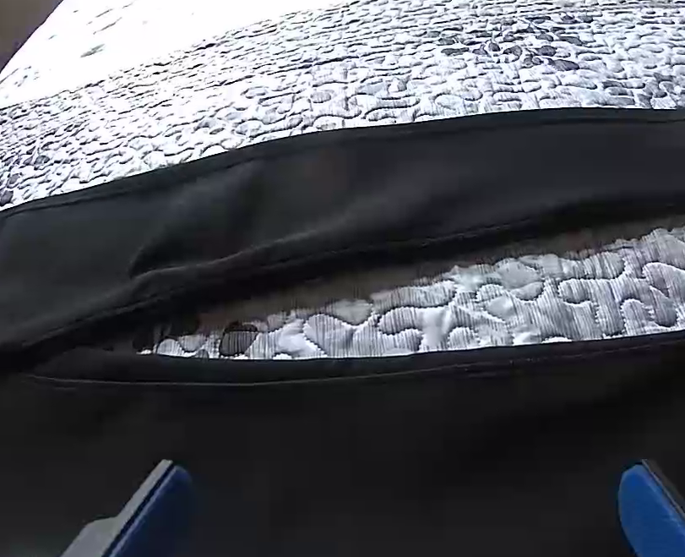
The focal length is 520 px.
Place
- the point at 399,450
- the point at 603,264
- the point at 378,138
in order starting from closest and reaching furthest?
the point at 399,450, the point at 603,264, the point at 378,138

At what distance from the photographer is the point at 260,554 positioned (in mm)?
230

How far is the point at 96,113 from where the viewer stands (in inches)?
23.08

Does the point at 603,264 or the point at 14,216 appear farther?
the point at 14,216

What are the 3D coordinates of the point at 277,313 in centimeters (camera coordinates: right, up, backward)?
(-4.0, -2.1, -31.9)

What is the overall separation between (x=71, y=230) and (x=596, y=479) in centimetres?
44.0

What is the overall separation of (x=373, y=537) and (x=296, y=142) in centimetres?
29.7

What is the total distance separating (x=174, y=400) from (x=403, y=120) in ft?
0.892

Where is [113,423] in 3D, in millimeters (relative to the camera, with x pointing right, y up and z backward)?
(-146, -86, -296)

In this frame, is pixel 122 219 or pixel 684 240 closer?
pixel 684 240

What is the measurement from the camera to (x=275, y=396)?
0.914 ft

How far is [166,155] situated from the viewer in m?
0.469

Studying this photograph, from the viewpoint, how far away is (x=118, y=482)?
27.0 centimetres

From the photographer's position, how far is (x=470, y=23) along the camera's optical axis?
1.695ft

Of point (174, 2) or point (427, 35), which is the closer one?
point (427, 35)

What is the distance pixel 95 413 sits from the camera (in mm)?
302

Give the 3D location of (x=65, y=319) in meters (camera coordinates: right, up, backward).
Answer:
(-0.204, -0.026, -0.342)

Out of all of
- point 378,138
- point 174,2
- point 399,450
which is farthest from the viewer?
point 174,2

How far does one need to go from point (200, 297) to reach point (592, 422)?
0.247 metres

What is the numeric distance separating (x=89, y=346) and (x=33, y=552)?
14.6 cm

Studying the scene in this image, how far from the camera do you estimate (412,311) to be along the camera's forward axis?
0.297 meters

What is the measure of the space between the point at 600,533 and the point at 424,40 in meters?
0.485

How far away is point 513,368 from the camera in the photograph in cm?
25.4
